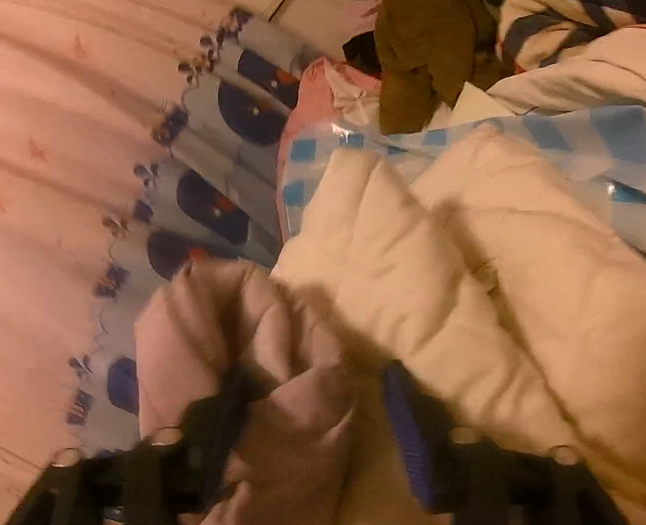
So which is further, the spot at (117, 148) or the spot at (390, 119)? The spot at (117, 148)
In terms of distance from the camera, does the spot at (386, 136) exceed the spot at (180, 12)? No
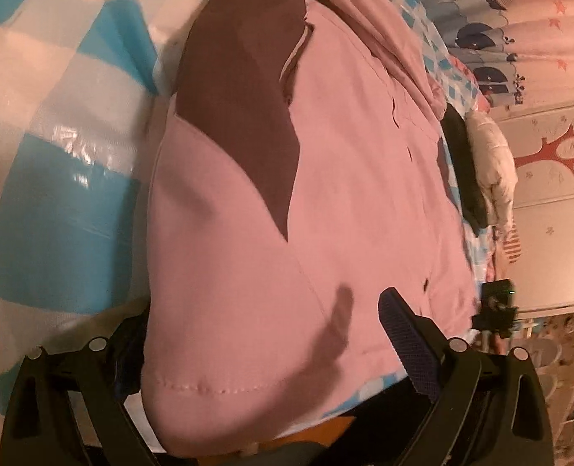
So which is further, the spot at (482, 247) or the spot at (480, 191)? The spot at (482, 247)
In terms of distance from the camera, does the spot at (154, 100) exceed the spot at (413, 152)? No
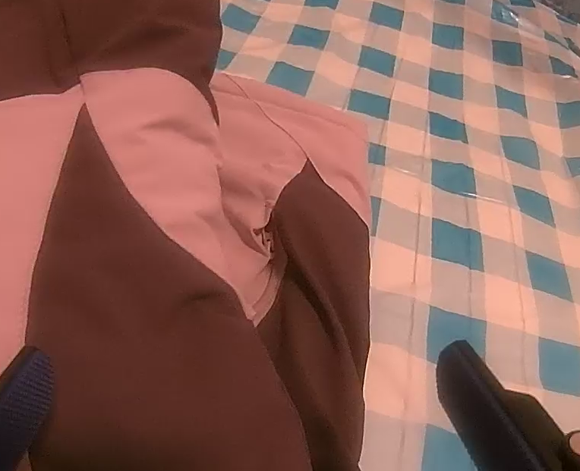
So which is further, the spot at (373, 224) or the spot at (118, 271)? The spot at (373, 224)
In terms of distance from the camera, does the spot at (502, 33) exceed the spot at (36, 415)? Yes
